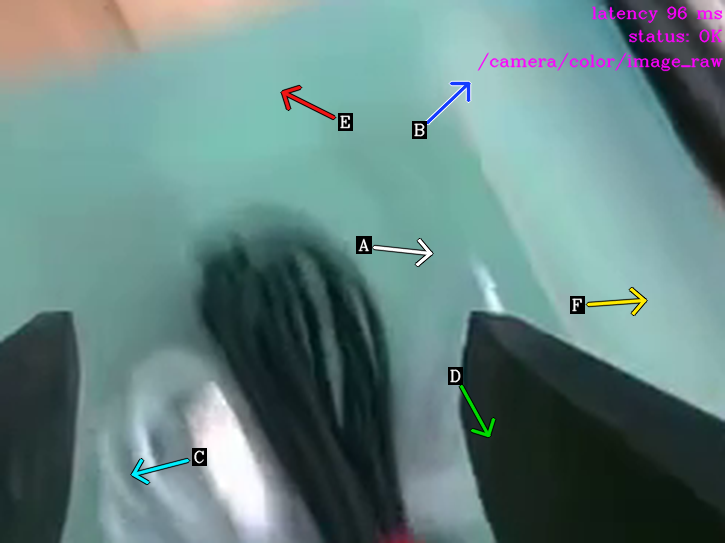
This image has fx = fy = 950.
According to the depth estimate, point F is 10.7 inches from the camera.
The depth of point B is 10.7 inches.
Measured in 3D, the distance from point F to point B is 2.9 inches.
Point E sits 10.7 inches from the camera.
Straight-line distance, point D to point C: 5.8 inches.
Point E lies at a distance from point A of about 2.4 inches.
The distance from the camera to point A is 10.6 inches.
